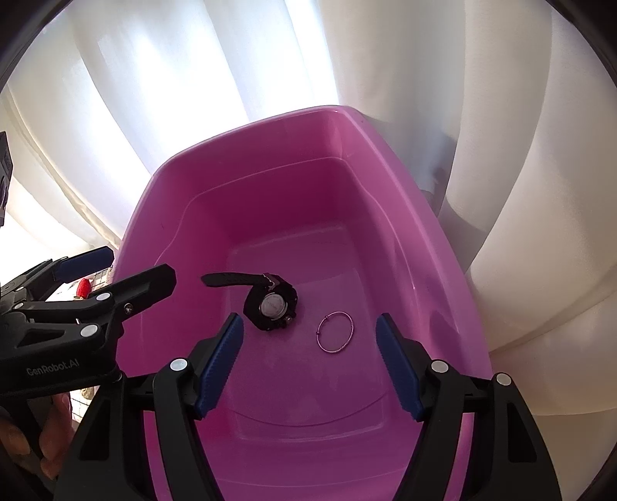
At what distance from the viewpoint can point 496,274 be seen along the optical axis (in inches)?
3.45

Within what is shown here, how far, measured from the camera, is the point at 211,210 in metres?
0.314

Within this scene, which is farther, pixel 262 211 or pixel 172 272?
pixel 262 211

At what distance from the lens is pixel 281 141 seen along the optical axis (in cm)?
25.4

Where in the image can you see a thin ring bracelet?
(334, 330)

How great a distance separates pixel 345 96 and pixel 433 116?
9.7cm

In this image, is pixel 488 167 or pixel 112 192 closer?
pixel 488 167

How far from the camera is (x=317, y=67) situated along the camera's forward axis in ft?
0.682

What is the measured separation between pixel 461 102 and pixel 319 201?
233 millimetres

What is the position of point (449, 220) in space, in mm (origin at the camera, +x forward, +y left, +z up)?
(142, -96, 29)

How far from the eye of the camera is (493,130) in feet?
0.238

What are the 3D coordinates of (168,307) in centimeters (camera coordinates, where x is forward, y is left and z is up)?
(21.8, 15.1, -4.8)

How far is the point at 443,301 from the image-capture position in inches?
4.37

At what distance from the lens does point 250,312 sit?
0.278 meters

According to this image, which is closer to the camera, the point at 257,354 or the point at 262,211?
the point at 257,354

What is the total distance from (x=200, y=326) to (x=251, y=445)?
0.553ft

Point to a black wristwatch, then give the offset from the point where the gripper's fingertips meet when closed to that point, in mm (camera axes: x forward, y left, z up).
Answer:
(270, 305), offset (146, 48, -13)

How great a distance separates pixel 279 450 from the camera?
0.221m

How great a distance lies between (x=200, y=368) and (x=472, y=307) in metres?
0.127
